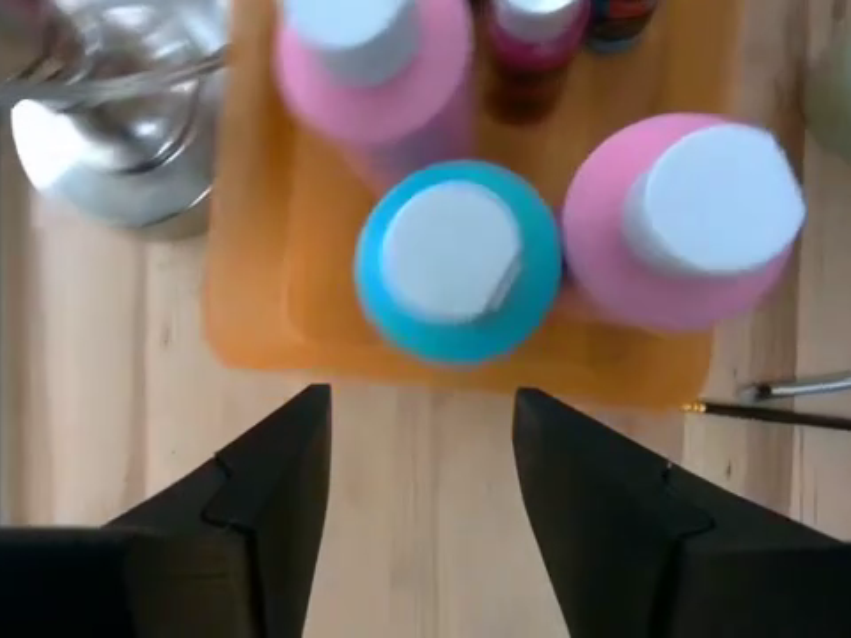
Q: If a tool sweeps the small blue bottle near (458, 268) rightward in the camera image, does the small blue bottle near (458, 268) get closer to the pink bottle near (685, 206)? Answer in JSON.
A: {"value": "yes"}
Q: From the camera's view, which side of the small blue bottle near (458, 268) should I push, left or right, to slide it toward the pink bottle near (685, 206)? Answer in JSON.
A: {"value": "left"}
